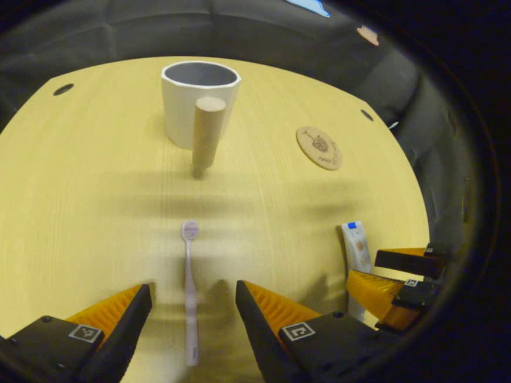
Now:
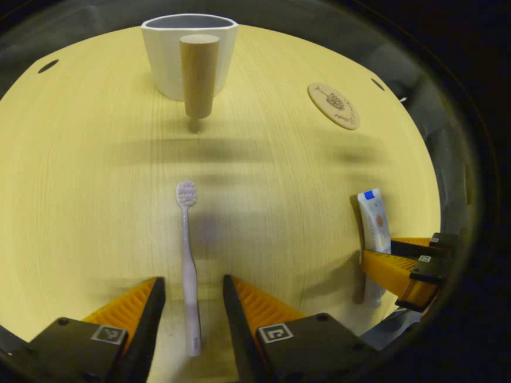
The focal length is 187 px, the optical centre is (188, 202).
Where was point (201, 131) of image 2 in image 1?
[204, 178]
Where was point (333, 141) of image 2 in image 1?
[316, 182]
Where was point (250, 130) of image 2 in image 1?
[243, 176]
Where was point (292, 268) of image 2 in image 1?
[276, 290]
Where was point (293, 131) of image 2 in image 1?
[280, 176]
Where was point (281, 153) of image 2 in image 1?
[268, 195]
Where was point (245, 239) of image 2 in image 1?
[236, 266]
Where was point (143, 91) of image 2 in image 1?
[155, 136]
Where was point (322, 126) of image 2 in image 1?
[306, 168]
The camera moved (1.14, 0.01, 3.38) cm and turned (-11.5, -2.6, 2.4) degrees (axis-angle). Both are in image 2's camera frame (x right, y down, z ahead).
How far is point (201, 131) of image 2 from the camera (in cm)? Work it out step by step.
In image 1: (204, 178)
Lens distortion: too large to triangulate
Estimated depth ≈ 15.7 cm
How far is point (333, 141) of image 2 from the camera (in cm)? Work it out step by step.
In image 1: (316, 182)
Lens distortion: too large to triangulate
Estimated depth ≈ 15.6 cm
